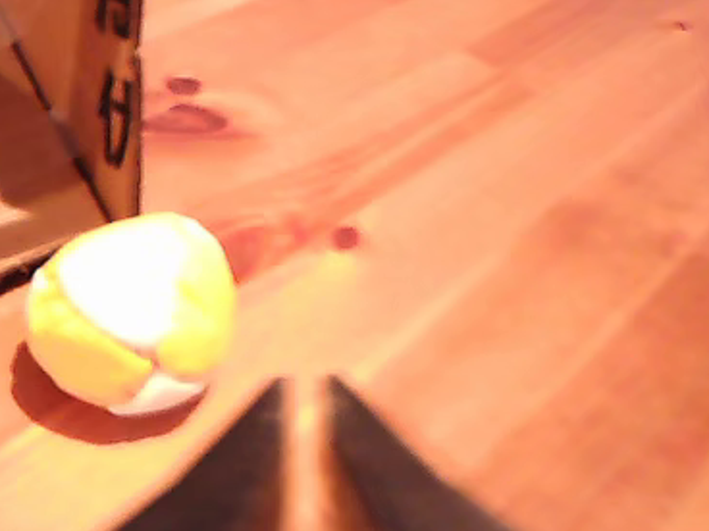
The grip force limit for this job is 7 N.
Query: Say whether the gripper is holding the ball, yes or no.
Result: No, it isn't.
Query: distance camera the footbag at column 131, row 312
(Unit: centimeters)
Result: Roughly 21.7 cm
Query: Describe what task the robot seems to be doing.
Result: It seems to be moving toward a ball beside a box, perhaps to pick it up.
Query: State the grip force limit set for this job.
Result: 7 N
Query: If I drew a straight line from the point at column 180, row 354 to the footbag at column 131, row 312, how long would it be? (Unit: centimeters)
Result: Roughly 1.7 cm
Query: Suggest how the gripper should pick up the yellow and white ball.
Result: Open the jaws wide, centre them over the ball, and squeeze gently since it looks soft.
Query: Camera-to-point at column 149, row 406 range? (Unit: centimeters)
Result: Roughly 22.7 cm
